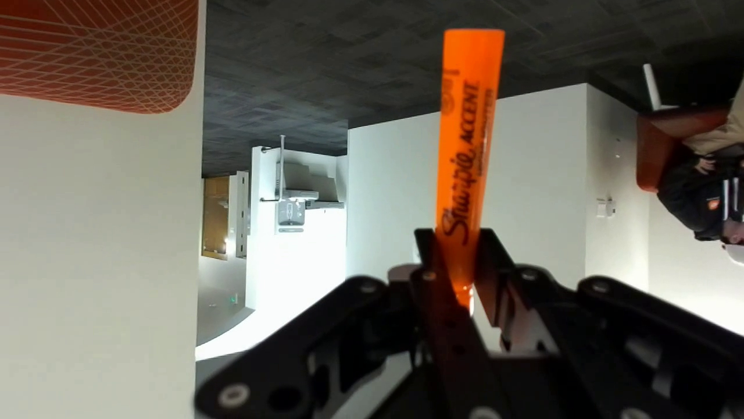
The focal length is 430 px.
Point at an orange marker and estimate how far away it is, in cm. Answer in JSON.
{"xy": [474, 45], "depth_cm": 12.7}
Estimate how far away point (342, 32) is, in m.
2.41
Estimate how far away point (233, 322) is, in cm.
509.4
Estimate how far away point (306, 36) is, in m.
2.47
